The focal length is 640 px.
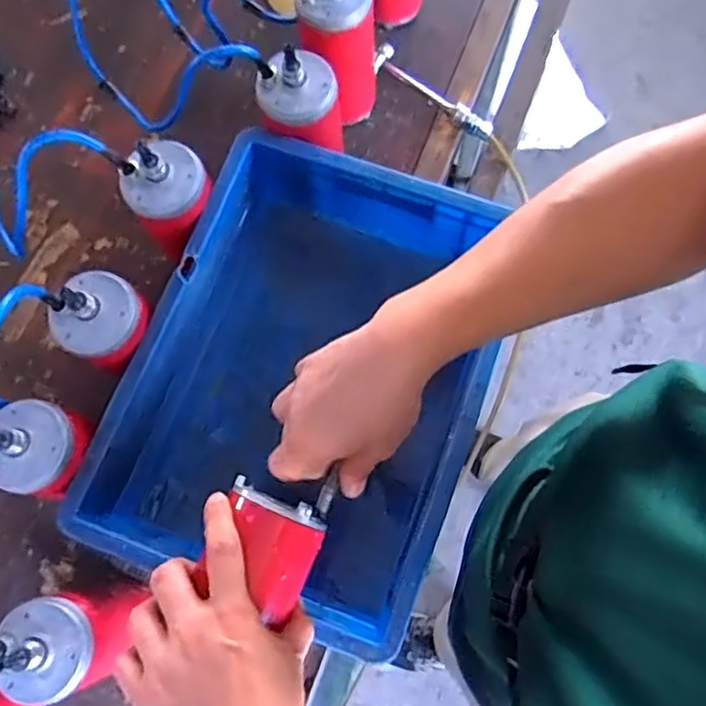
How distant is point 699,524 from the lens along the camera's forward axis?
0.931ft

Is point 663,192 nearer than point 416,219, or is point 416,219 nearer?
point 663,192

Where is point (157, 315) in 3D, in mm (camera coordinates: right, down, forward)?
(-177, -34, 579)

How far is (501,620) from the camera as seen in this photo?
44.4 centimetres

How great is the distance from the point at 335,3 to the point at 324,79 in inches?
3.31

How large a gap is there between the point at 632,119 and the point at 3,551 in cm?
166.5

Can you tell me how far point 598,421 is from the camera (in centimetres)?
44.9

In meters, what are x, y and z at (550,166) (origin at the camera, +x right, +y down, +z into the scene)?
(0.471, -0.446, 1.525)

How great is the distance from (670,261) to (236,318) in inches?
17.06

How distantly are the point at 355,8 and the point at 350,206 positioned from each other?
0.185m

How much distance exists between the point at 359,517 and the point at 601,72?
1.470 m

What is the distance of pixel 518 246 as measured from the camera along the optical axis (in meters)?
0.387

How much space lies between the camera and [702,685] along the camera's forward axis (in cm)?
25.4

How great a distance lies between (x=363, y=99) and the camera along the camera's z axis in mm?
802

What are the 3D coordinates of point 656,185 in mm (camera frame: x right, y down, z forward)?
(174, -96, 367)

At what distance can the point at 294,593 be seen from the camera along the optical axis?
1.481 feet

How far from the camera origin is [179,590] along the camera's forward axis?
1.382 ft

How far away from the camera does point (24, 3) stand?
829 millimetres

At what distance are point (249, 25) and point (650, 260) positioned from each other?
64.2cm

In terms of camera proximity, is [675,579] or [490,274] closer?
[675,579]

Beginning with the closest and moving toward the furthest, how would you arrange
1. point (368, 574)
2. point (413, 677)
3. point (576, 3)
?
point (368, 574) → point (413, 677) → point (576, 3)

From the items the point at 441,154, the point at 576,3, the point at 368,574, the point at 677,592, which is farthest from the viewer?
the point at 576,3

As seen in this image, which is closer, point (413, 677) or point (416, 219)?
point (416, 219)
